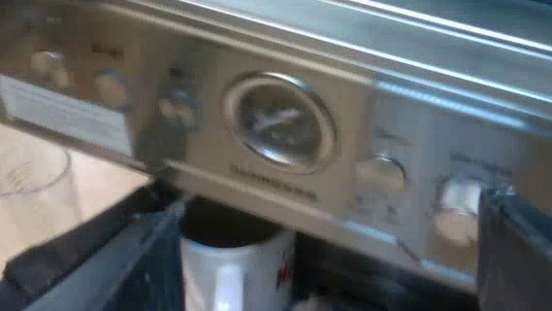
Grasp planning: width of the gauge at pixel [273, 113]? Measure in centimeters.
4.6 cm
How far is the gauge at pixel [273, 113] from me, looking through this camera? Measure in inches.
9.0 in
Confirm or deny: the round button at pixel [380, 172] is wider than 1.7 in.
nope
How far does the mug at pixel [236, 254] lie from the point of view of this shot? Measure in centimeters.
34.6 cm
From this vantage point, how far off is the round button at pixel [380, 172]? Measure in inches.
8.8 in
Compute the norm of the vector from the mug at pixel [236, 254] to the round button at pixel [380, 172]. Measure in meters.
0.154 m
